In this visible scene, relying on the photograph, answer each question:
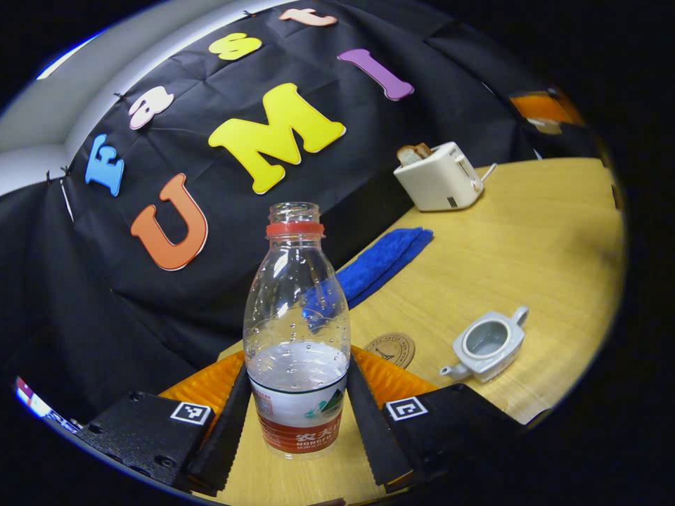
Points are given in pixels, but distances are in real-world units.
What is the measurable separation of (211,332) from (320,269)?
704 millimetres

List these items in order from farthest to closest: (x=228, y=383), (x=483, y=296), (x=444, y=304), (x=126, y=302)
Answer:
(x=126, y=302), (x=444, y=304), (x=483, y=296), (x=228, y=383)

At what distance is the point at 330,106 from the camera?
53.5 centimetres

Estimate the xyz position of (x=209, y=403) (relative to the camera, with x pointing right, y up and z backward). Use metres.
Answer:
(-0.049, -0.071, -0.061)

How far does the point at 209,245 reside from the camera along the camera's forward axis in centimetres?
55.0

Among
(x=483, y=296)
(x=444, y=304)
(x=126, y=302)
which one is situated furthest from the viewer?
(x=126, y=302)

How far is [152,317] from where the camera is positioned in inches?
21.05

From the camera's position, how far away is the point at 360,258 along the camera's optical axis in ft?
1.760

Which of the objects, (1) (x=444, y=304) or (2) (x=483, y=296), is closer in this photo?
(2) (x=483, y=296)

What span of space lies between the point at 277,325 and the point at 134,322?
0.778 meters

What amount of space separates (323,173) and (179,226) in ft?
1.476

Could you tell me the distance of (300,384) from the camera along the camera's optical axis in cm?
8.4

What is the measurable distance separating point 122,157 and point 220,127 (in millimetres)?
402

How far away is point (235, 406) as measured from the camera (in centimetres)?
6.8

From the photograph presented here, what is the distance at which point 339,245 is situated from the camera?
614 millimetres

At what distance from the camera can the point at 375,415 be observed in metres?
0.063

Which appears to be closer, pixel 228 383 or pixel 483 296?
pixel 228 383

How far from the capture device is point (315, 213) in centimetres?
10.0

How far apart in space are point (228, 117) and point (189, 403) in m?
0.727

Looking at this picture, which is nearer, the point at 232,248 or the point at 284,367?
the point at 284,367

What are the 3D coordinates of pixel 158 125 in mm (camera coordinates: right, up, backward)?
(-571, 508, -457)

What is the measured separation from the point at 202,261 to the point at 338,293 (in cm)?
59.0

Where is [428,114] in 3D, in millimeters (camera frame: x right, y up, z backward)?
(317, 496, -554)
